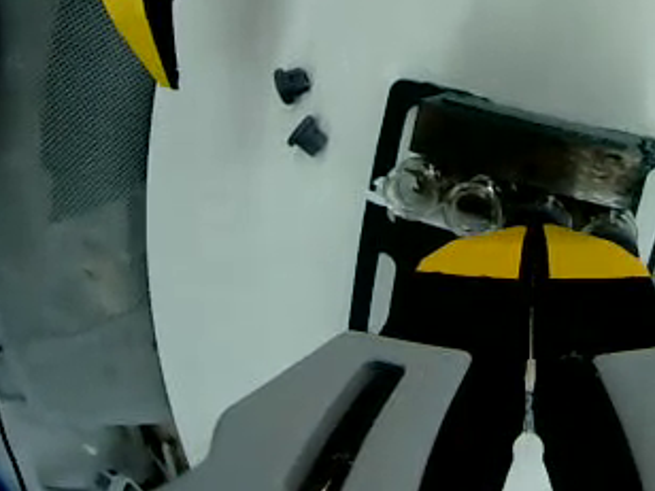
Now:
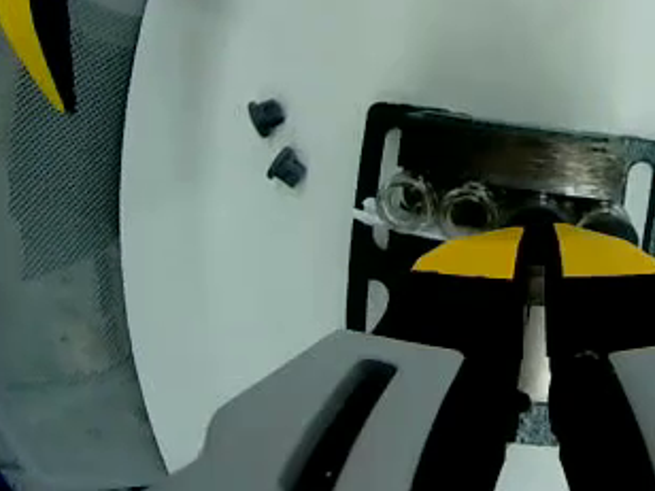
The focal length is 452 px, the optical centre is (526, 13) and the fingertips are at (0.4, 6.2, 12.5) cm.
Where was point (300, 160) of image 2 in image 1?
[322, 129]
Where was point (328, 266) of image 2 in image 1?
[339, 242]
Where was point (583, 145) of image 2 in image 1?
[599, 150]
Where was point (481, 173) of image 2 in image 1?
[493, 165]
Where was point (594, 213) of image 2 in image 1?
[600, 221]
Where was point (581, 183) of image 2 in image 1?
[592, 188]
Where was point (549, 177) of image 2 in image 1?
[560, 178]
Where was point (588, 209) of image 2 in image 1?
[595, 215]
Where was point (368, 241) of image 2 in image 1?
[381, 216]
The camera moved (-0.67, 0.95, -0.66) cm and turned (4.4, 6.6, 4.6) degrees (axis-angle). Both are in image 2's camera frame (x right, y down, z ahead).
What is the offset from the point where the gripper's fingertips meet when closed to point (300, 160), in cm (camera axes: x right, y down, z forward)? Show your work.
Match in image 1: (322, 129)
Lens distortion: too large to triangulate
Estimated depth ≈ 18.7 cm
Right of the camera ≈ -10.7 cm
Down from the camera ≈ 7.0 cm
From the fingertips = (right, down, depth) - fingertips = (-10.7, 7.0, 18.7) - (0.4, 6.2, 12.5) = (-11.1, 0.8, 6.2) cm
Between the fingers? no
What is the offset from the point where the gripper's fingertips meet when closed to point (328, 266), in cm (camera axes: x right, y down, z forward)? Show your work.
Match in image 1: (339, 242)
Lens distortion: too large to triangulate
Estimated depth ≈ 17.3 cm
Right of the camera ≈ -9.3 cm
Down from the camera ≈ 11.9 cm
From the fingertips = (right, down, depth) - fingertips = (-9.3, 11.9, 17.3) - (0.4, 6.2, 12.5) = (-9.7, 5.7, 4.8) cm
Between the fingers? no
